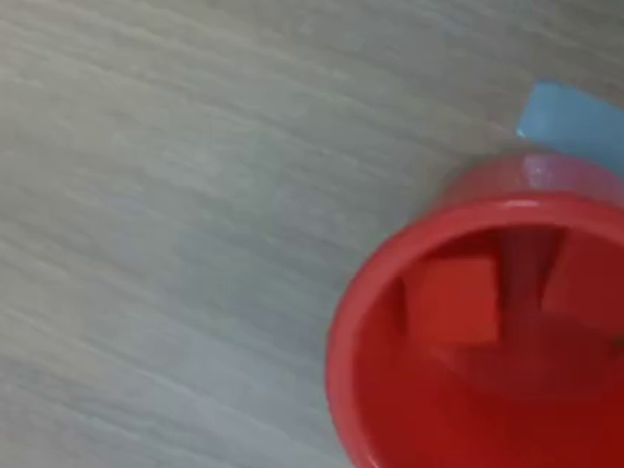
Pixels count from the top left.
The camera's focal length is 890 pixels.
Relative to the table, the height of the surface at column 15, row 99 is 0.0 centimetres.
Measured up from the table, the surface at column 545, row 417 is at 2.0 centimetres.
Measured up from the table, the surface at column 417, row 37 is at 0.0 centimetres.
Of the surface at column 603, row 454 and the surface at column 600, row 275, the surface at column 600, row 275 is lower.
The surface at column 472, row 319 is 3.1 centimetres above the table.
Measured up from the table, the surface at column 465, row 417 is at 2.9 centimetres.
